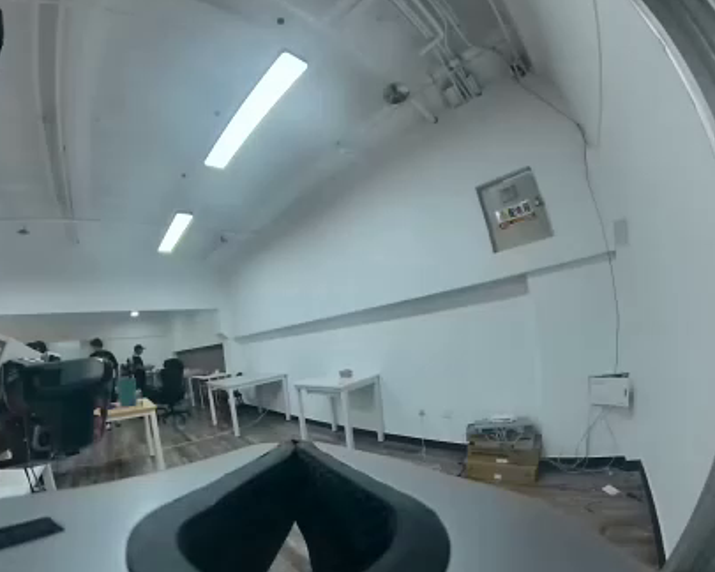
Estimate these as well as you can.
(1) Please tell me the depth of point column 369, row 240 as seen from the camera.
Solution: roughly 294.9 centimeters
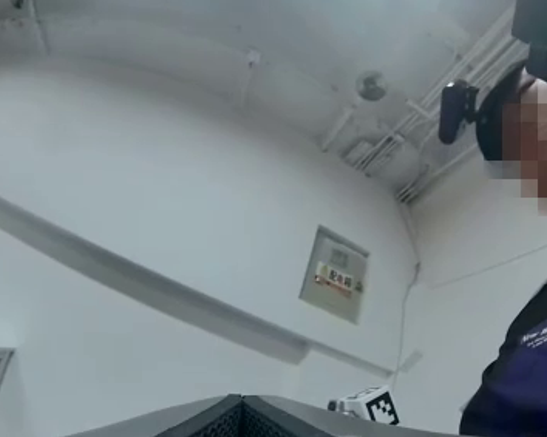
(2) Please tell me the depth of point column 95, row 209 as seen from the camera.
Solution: roughly 114.1 centimeters
